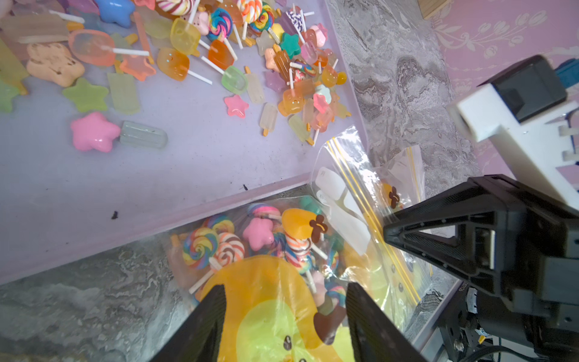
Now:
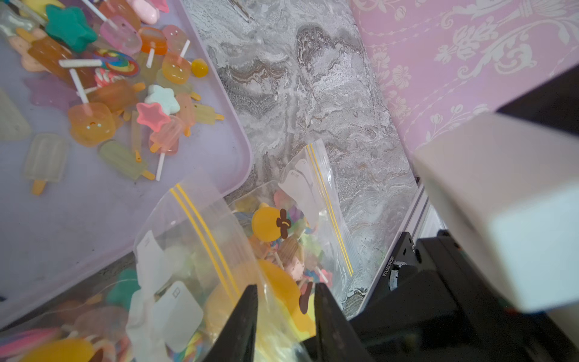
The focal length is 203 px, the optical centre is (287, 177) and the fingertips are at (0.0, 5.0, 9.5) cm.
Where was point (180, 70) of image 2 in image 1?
[333, 77]
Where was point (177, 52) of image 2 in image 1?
[331, 66]
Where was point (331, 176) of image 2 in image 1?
[423, 178]
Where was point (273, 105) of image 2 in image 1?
[378, 113]
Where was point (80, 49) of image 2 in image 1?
[291, 58]
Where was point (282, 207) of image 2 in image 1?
[393, 185]
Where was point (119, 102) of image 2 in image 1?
[305, 91]
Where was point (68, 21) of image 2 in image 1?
[292, 42]
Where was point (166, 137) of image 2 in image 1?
[324, 119]
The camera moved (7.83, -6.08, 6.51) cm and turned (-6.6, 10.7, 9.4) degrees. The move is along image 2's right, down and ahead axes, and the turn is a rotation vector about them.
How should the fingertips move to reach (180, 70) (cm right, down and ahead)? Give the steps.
In image 1: (333, 77)
Lens distortion: small
Corrected for the turn = (333, 77) rotated by (6.6, -10.7, -9.4) degrees = (277, 45)
Shift in x = 277 - 180 = 97 px
Pixels from centre = 277 - 287 = -10 px
Depth = (focal length * move right - pixels from centre * move ahead) / shift = (203 * 7.83 - (-10) * 6.51) / 97 = (1589.49 - (-65.1)) / 97 = 1654.59 / 97 = 17.1 cm
Right of the camera ≈ -9.0 cm
Down from the camera ≈ -8.5 cm
Offset = (right, down, depth) - fingertips = (-9.0, -8.5, 17.1) - (0.0, 5.0, 9.5) = (-9.0, -13.5, 7.6) cm
Between the fingers? no
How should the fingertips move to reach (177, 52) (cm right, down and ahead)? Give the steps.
In image 1: (331, 66)
Lens distortion: small
Corrected for the turn = (331, 66) rotated by (6.6, -10.7, -9.4) degrees = (273, 32)
Shift in x = 273 - 177 = 96 px
Pixels from centre = 273 - 287 = -14 px
Depth = (focal length * move right - pixels from centre * move ahead) / shift = (203 * 7.83 - (-14) * 6.51) / 96 = (1589.49 - (-91.14)) / 96 = 1680.63 / 96 = 17.5 cm
Right of the camera ≈ -9.5 cm
Down from the camera ≈ -10.1 cm
Offset = (right, down, depth) - fingertips = (-9.5, -10.1, 17.5) - (0.0, 5.0, 9.5) = (-9.5, -15.1, 8.0) cm
Between the fingers? no
